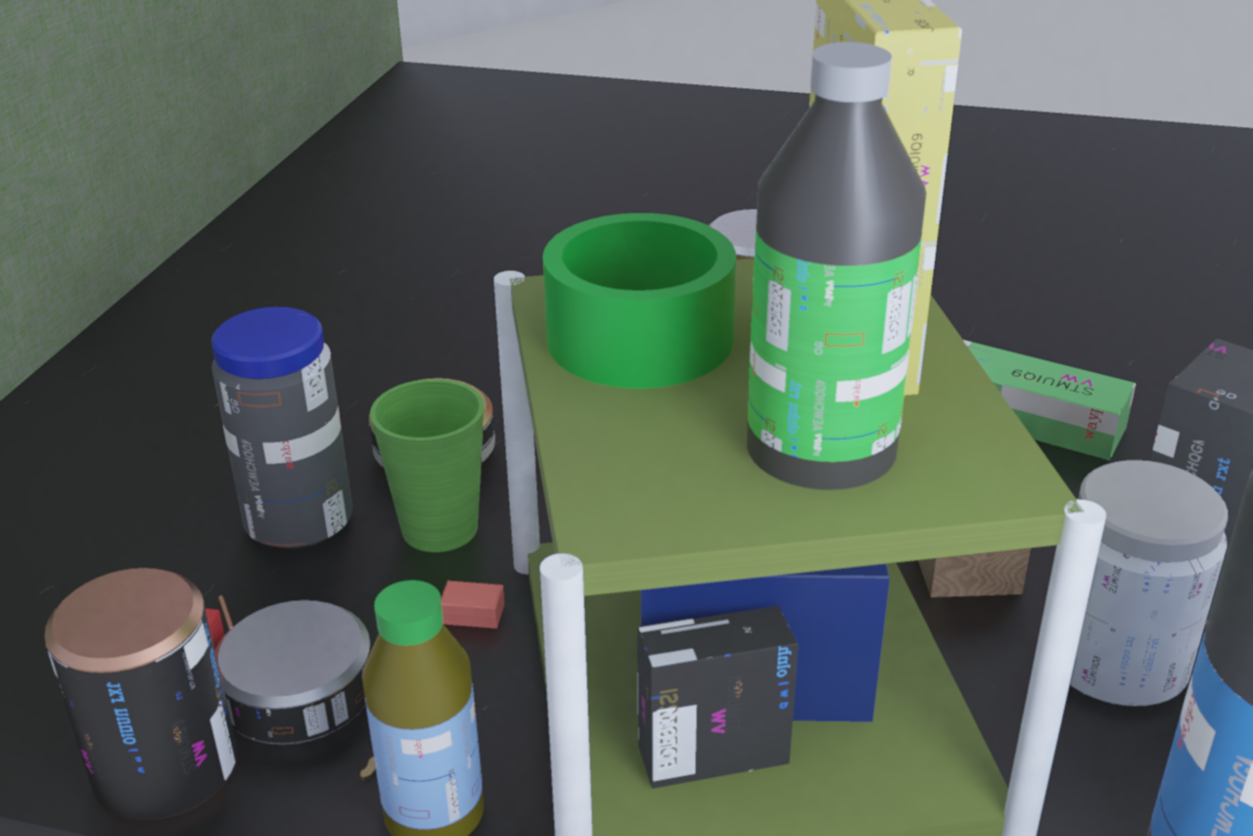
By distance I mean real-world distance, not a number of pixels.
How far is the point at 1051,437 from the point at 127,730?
634 mm

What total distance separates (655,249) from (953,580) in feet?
0.936

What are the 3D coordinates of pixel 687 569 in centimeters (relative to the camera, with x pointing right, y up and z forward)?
(2.5, -6.1, 57.0)

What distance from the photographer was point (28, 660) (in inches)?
31.96

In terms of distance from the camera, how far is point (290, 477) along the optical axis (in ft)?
2.821

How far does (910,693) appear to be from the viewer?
2.489 ft

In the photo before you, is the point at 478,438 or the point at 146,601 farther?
the point at 478,438

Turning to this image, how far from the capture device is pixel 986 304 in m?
1.157

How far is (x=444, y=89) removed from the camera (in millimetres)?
1598

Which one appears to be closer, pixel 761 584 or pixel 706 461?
pixel 706 461

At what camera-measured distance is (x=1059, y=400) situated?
96.4 centimetres

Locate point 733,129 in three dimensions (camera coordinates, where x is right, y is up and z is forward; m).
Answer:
(0.114, 0.305, 1.486)

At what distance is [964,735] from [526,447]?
29.2 centimetres

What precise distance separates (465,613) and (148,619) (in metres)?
0.204

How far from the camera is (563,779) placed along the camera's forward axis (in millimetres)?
615

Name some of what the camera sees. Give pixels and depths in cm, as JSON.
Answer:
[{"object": "box", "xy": [716, 695], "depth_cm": 67.8}, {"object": "cup", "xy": [433, 464], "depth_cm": 84.5}]

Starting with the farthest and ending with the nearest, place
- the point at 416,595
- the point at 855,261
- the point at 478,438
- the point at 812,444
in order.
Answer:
the point at 478,438
the point at 416,595
the point at 812,444
the point at 855,261

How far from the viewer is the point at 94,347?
43.90 inches
